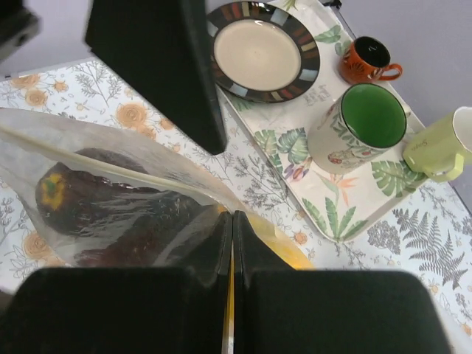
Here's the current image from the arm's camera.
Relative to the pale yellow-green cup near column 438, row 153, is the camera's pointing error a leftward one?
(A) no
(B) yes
B

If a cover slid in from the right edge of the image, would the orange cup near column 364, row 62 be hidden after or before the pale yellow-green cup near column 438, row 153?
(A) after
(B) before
A

